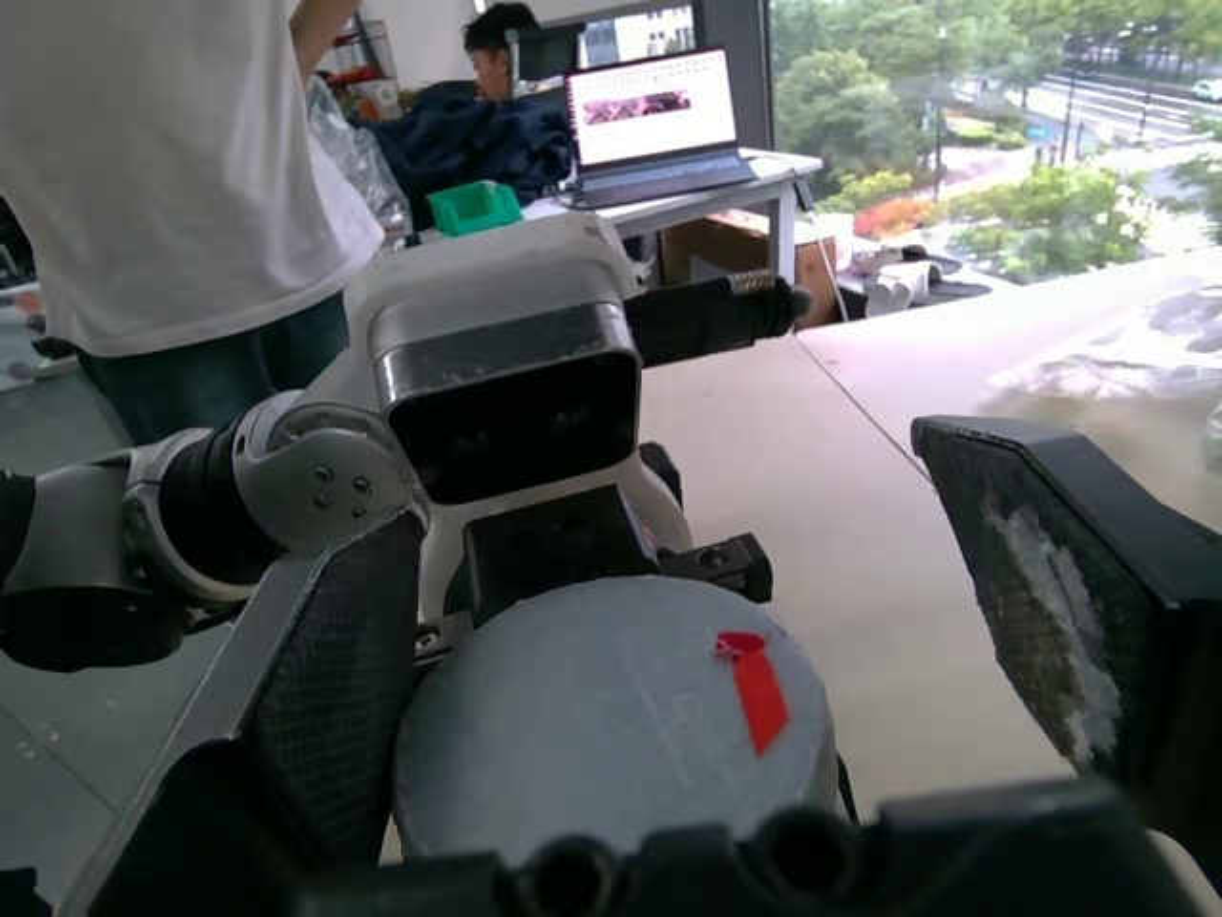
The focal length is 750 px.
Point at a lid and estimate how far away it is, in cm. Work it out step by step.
Position in the image: (613, 717)
Edge pixels: (400, 738), (823, 695)
Span in the image = √((823 − 400)² + (738 − 695)²) = 425 px
True span ≈ 4.6 cm
Distance from the camera = focal length × true span / span in the image = 750 × 4.6 / 425 = 8.1 cm
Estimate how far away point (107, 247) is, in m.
0.886
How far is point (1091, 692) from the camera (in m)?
0.066
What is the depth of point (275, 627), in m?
0.069
